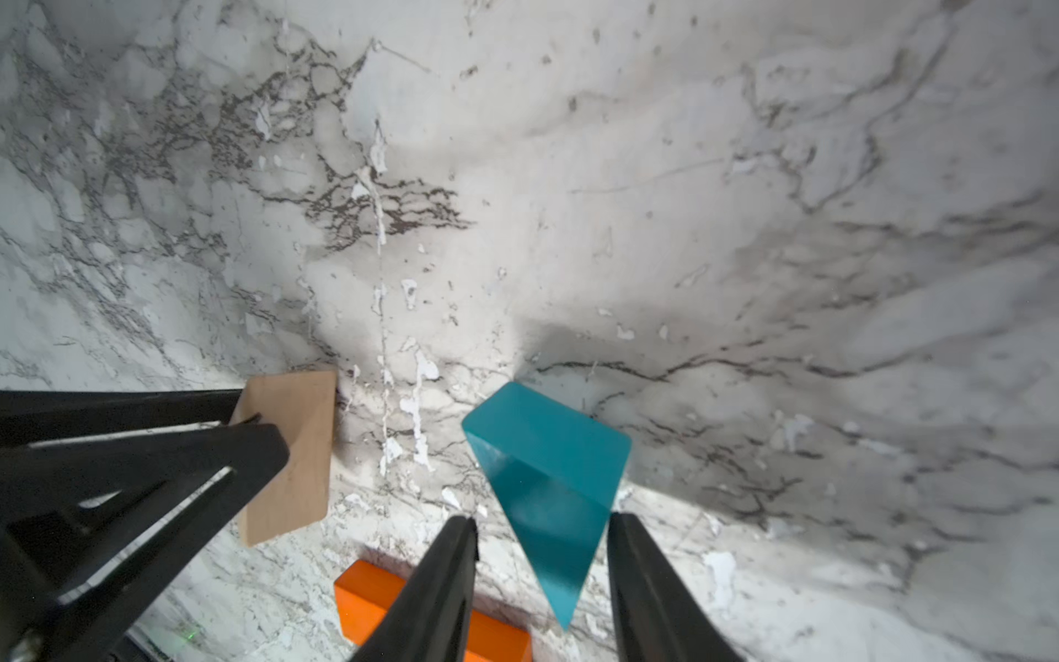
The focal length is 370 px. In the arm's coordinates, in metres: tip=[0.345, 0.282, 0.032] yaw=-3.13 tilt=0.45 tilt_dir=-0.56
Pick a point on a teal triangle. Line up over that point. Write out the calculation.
Teal triangle: at (544, 476)
Going straight down, the gripper lands at: (534, 541)
Offset right in the image ≈ 0.004 m
Offset up in the image ≈ 0.021 m
Image right, in the arm's axes = (cos(yaw), sin(yaw)) = (cos(-3.13), sin(-3.13)) = (-1.000, -0.012)
Image up, in the arm's axes = (-sin(yaw), cos(yaw)) = (0.012, -1.000)
Move = offset right × image right + offset up × image up = 0.004 × (-1.000, -0.012) + 0.021 × (0.012, -1.000) = (-0.004, -0.021) m
New position = tip + move = (0.345, 0.282) + (-0.004, -0.021) = (0.341, 0.261) m
Length of the move = √((-0.004)² + (-0.021)²) = 0.021 m
Lined up before the move (within 0.02 m)? 0.021 ≥ 0.02, so no
